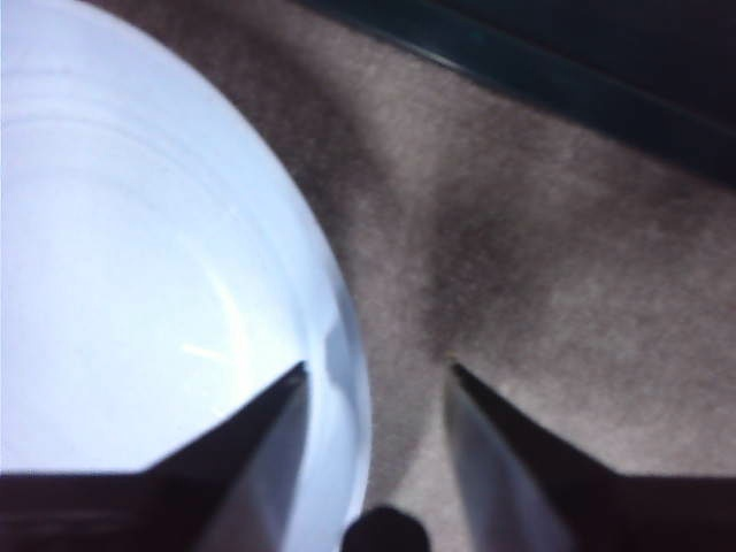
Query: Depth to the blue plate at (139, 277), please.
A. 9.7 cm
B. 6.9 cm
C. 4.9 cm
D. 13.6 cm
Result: D
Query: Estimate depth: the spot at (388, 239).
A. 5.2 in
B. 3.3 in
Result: A
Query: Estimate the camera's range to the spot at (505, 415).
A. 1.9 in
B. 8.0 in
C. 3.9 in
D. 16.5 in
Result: C
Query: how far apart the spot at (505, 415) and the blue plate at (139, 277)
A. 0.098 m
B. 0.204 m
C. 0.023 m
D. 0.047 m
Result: A
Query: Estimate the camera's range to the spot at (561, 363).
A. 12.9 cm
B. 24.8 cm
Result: A
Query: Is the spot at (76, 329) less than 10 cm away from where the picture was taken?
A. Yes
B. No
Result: B
